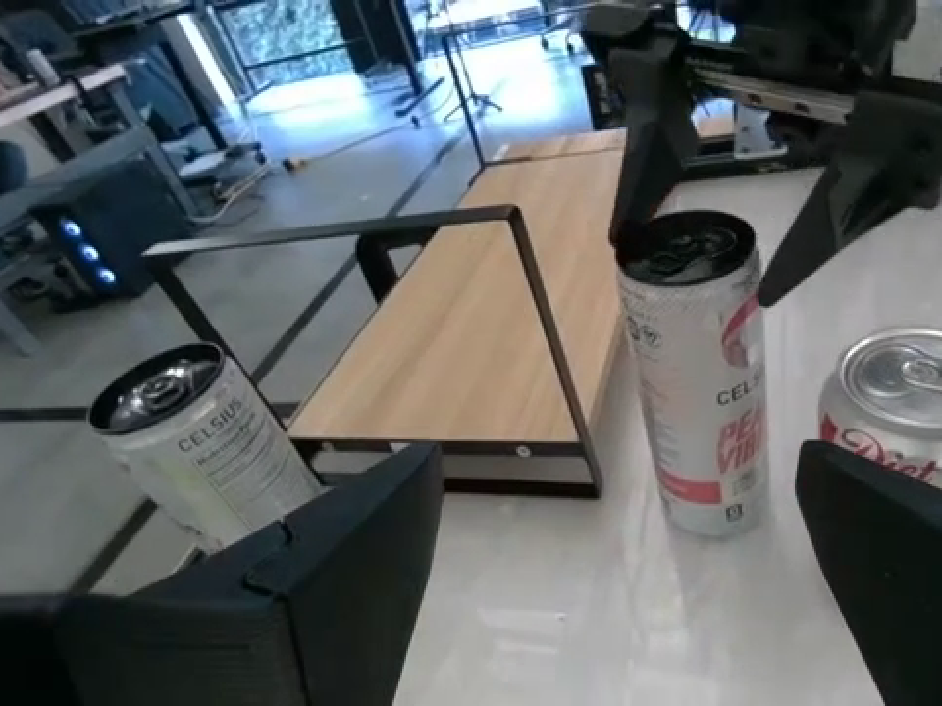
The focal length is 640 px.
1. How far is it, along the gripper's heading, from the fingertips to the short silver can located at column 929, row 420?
3.6 inches
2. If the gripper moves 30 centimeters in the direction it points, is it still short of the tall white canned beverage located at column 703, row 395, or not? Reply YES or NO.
NO
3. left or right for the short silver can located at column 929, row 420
Right
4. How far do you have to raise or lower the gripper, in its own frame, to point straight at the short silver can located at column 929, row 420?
Down: 1.3 inches
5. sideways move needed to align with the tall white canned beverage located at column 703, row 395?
Right: 1.9 inches
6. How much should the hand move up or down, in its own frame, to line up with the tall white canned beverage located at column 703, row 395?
Down: 1.9 inches
